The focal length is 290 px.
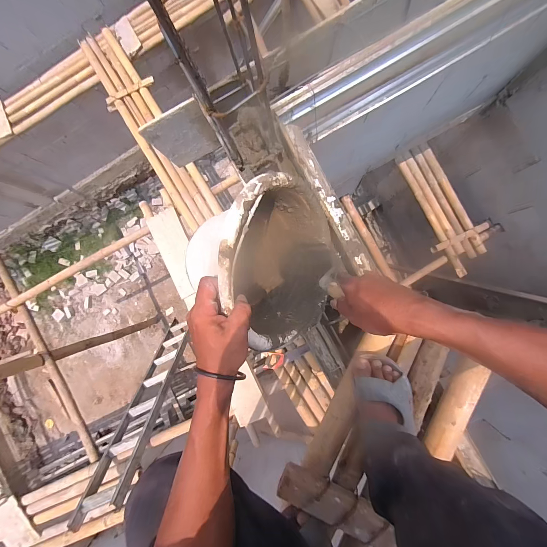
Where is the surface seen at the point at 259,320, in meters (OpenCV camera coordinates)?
(-0.023, 0.078, 0.481)

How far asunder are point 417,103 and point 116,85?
7.401 ft

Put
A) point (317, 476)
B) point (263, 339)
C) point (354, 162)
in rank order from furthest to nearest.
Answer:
point (354, 162) → point (317, 476) → point (263, 339)

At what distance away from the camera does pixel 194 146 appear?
85.2 centimetres

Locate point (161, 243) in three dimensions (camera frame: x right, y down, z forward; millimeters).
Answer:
(-922, -244, 2346)

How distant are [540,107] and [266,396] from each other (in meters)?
2.378

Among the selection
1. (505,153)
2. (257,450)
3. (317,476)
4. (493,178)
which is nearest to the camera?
(317,476)

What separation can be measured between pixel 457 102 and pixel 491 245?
4.394ft

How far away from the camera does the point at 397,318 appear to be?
29.7 cm

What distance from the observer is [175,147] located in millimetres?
814

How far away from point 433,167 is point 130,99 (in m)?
2.418

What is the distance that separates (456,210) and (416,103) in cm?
106.0

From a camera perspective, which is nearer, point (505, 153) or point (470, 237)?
point (505, 153)

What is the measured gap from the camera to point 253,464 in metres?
2.209

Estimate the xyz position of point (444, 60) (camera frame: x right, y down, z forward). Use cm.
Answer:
(46.4, -58.1, 77.7)

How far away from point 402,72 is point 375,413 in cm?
83.0

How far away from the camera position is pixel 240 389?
2.275 metres

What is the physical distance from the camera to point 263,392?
225.8 centimetres

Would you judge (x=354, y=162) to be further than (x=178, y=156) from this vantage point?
Yes

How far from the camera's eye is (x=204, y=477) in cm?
29.4

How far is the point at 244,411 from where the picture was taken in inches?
87.84

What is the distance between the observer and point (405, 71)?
757mm
